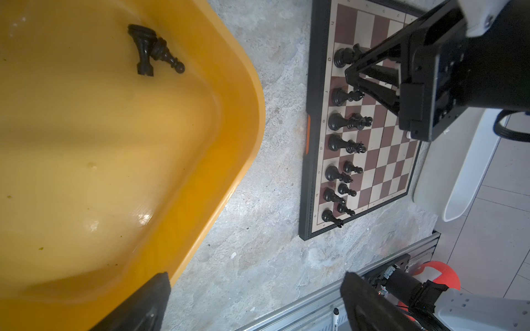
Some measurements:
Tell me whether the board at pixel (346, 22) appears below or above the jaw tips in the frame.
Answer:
In the frame, the board at pixel (346, 22) is above the jaw tips.
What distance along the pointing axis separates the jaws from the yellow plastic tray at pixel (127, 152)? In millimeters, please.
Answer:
Something like 85 millimeters.
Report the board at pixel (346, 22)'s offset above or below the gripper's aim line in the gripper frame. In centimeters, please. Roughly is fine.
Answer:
The TCP, moving up or down in the tool frame to center on the board at pixel (346, 22), needs to go 14 centimeters up.
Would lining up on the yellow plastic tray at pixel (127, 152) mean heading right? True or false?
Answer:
false
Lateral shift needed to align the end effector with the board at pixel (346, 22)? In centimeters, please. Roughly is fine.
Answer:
Roughly 10 centimeters to the right for the board at pixel (346, 22).
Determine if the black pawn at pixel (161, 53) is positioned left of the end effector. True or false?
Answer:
true
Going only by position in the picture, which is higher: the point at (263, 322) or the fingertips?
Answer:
In the picture, the fingertips appear higher than the point at (263, 322).
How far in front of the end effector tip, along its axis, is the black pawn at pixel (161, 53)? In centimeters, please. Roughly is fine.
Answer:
Around 10 centimeters forward.
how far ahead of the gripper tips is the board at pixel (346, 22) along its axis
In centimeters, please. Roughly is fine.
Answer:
19 centimeters or so.
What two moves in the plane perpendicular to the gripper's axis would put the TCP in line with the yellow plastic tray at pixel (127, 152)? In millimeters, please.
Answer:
Aligning the claw with the yellow plastic tray at pixel (127, 152) in the gripper's own frame takes 104 millimeters to the left and 36 millimeters up.
